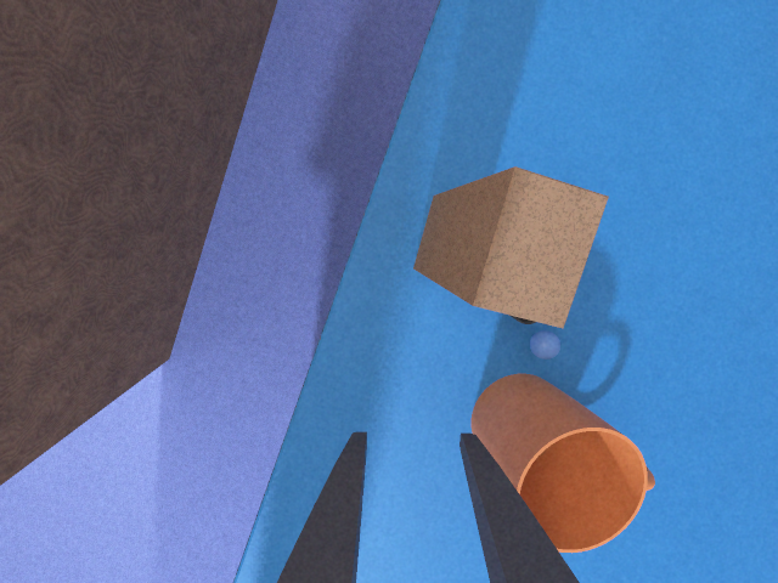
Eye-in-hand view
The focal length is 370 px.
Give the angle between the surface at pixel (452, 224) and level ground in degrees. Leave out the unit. 90
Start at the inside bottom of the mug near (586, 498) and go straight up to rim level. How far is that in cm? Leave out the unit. 9.0
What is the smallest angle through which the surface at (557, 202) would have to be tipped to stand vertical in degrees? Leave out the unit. 90
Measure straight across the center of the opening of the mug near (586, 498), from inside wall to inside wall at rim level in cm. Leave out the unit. 9.0
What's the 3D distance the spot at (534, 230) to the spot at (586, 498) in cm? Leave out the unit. 24.8
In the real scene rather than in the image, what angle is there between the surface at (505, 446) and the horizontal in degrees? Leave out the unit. 89
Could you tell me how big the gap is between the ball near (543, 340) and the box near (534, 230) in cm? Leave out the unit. 7.8
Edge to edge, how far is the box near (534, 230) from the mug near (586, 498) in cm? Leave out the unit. 9.5
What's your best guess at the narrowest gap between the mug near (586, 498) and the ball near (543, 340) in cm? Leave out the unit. 1.9
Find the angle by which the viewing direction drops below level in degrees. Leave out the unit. 78
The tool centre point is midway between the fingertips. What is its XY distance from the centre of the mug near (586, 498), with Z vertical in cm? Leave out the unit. 16.4
